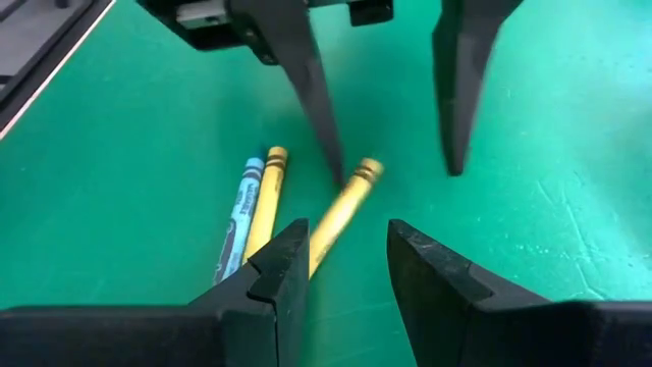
Tell me the distance from the viewpoint to point column 40, row 70.
A: 7.8 inches
B: 4.1 inches
Answer: A: 7.8 inches
which one is more distant point column 109, row 155 or point column 619, row 43
A: point column 619, row 43
B: point column 109, row 155
Answer: A: point column 619, row 43
How much distance separates the camera from point column 43, row 48?
A: 2.6 inches
B: 8.3 inches
C: 4.6 inches
Answer: B: 8.3 inches
Please tell me the depth of point column 316, row 134 as seen from the camera.
A: 5.2 inches
B: 16.4 inches
C: 9.2 inches
D: 2.9 inches
Answer: A: 5.2 inches
From the camera's point of view, is point column 50, row 225 more than 10 inches away?
A: Yes
B: No
Answer: B: No
Distance of point column 316, row 134 relative to point column 43, row 48?
A: 3.9 inches
B: 8.1 inches
Answer: B: 8.1 inches
Give me the range from the camera to point column 160, row 74.
A: 7.7 inches
B: 18.0 inches
C: 11.7 inches
D: 5.0 inches
Answer: A: 7.7 inches
Report the point-to-point distance between point column 160, row 74 and point column 50, row 225.
A: 2.5 inches
B: 1.0 inches
C: 4.0 inches
D: 1.6 inches
Answer: C: 4.0 inches
